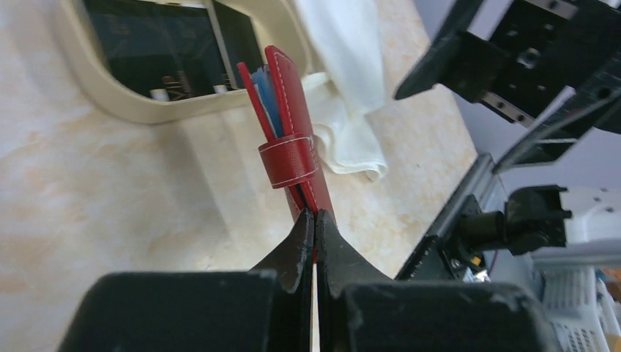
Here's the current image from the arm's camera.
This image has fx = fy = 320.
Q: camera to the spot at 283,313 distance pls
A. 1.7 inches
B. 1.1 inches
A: A.
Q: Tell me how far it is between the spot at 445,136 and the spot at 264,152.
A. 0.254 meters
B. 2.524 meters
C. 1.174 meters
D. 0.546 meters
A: D.
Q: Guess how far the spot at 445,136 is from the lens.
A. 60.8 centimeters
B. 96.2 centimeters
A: A.
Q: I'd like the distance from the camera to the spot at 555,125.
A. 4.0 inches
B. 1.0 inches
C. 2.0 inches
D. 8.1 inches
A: D.
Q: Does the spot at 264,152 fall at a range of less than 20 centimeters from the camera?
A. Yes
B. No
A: A.
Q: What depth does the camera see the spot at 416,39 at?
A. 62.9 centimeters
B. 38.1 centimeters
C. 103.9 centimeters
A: A.
